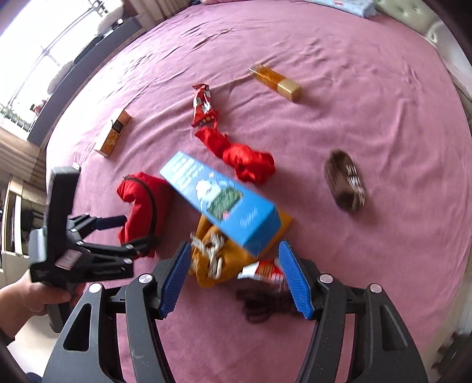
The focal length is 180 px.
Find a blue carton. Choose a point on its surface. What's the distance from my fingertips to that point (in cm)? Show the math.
Where the fingertips would meet: at (236, 248), depth ≈ 12.9 cm
Blue carton: at (248, 218), depth ≈ 15.7 cm
Ahead = object depth − fingertip depth = 15.7 − 12.9 = 2.8 cm
Right of the fingertips ≈ 1.1 cm
Down from the fingertips ≈ -1.9 cm
Distance = √(ahead² + right² + down²) = √(2.8² + 1.1² + (-1.9)²) = 3.6 cm
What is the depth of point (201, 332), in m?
0.207
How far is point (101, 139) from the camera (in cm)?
34.5
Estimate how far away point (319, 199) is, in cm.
22.8
